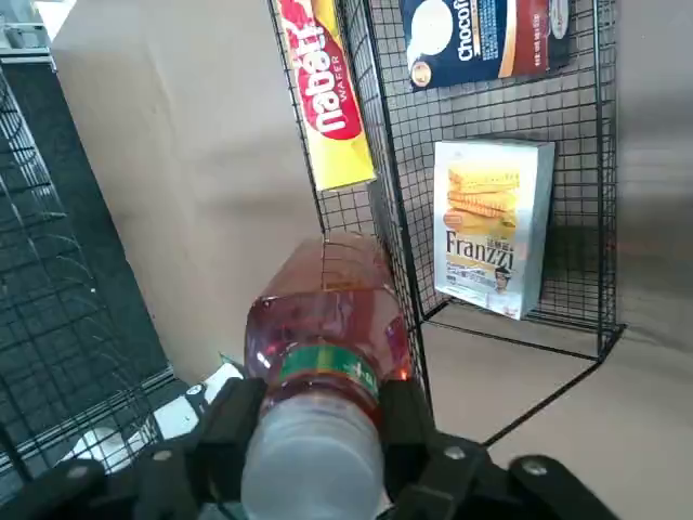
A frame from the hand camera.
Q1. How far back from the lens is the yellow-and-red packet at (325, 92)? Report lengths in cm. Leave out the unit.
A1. 23.1

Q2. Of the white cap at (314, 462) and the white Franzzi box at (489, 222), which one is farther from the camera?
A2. white Franzzi box

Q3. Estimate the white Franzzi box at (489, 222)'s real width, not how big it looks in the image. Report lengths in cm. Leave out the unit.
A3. 10.4

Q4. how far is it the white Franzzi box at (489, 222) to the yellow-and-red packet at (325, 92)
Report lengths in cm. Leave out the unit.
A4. 20.9

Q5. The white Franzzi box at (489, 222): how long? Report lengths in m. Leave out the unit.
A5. 0.158

